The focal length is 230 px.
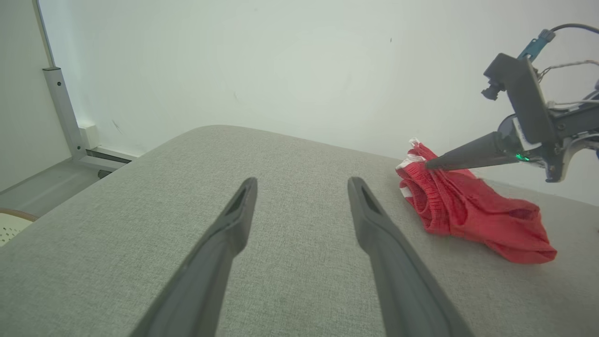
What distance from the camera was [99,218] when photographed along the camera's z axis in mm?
254

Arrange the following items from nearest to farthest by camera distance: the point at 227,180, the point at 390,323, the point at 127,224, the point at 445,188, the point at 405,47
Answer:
the point at 390,323
the point at 127,224
the point at 445,188
the point at 227,180
the point at 405,47

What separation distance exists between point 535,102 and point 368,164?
0.264 m

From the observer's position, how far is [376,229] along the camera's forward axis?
3.08 inches

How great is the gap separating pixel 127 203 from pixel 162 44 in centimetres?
62.0

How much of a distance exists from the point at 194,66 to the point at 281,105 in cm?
29.1

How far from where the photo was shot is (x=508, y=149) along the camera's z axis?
8.65 inches

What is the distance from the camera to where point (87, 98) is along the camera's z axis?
801mm

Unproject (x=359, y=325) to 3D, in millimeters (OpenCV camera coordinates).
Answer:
(52, 131, 195)

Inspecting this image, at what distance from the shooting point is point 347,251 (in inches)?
9.87

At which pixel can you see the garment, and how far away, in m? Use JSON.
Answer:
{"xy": [468, 210], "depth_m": 0.259}

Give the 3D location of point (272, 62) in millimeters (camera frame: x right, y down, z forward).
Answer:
(-79, -327, 637)

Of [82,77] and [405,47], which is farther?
[82,77]

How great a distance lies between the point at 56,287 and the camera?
7.50 inches

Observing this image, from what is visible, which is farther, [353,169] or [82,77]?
[82,77]

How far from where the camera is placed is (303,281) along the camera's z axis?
0.219m

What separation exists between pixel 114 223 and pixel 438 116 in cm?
74.1

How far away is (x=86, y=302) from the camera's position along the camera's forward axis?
0.607 ft
